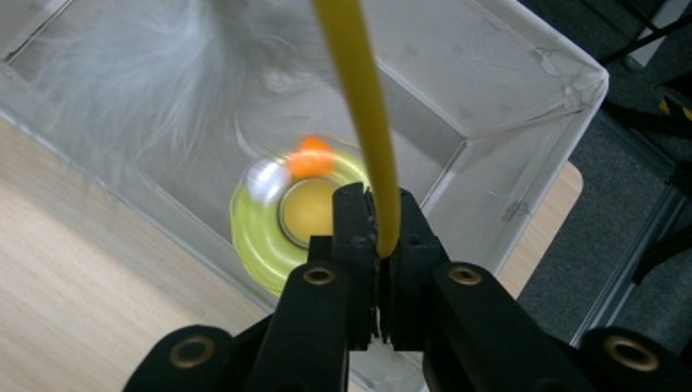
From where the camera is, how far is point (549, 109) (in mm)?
330

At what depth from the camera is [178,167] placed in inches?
15.99

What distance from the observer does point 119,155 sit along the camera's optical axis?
39.9cm

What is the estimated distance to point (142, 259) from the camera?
399 millimetres

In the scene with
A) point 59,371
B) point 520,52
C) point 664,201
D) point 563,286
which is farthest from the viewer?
point 664,201

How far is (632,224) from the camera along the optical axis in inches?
47.99

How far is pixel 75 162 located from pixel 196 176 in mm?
125

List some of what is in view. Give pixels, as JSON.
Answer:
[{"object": "thin yellow rod", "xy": [362, 103]}, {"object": "orange ball", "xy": [313, 160]}]

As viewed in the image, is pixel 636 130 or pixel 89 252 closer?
pixel 89 252

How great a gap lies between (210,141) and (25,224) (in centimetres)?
20.4

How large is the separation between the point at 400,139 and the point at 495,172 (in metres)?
0.131

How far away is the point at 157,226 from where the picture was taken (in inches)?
8.75

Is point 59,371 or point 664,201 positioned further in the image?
point 664,201

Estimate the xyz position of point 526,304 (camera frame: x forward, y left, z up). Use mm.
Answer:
(1146, -527, -317)

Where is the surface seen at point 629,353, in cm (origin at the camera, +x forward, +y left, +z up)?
(5.9, -4.3, -2.4)

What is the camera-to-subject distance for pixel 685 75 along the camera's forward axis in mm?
1318

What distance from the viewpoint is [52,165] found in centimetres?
39.3

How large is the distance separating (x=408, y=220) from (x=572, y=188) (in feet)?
1.572
